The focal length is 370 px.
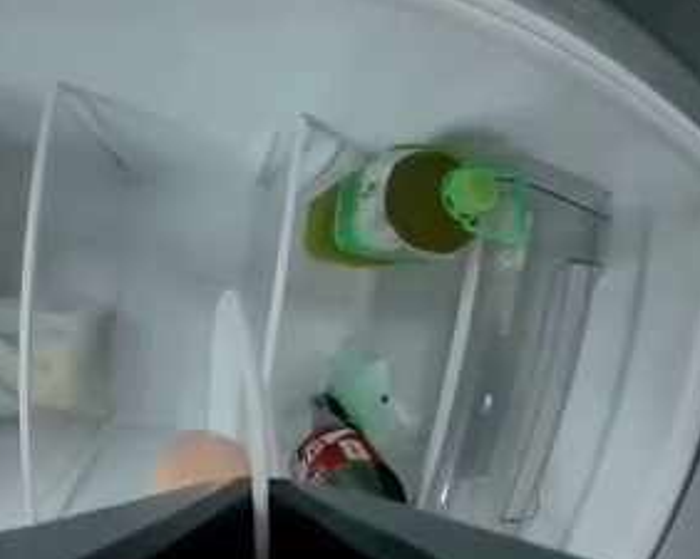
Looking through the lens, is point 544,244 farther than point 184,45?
Yes

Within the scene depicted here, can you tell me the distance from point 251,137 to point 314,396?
39.0 cm

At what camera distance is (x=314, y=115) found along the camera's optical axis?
28.6 centimetres

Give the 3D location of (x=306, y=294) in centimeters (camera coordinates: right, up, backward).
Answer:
(-6.4, -2.2, -55.9)

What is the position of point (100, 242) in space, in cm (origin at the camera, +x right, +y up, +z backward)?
(-36.2, 6.1, -47.3)

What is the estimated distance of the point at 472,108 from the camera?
0.809 feet

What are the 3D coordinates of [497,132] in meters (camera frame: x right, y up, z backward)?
(0.113, 0.110, -0.275)

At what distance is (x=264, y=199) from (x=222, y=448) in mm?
458

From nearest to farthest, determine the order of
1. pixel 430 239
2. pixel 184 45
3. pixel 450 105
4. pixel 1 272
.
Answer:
pixel 184 45 → pixel 450 105 → pixel 430 239 → pixel 1 272

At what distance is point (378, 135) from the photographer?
1.029 ft

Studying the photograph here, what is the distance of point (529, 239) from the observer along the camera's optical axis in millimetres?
337

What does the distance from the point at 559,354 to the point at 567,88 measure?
25.5cm

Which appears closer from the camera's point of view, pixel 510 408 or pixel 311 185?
pixel 510 408

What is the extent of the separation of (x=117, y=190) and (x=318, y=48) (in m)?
0.43

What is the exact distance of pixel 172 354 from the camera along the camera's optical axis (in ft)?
1.69

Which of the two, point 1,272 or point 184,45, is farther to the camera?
point 1,272

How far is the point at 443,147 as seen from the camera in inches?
12.50

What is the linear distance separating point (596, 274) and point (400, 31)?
315mm

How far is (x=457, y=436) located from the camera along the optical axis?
338mm

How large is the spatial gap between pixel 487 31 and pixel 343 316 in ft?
1.48

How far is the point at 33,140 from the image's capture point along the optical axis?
350mm

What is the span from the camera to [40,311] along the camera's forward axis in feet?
1.08

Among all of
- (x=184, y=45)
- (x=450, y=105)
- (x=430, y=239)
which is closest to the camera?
(x=184, y=45)
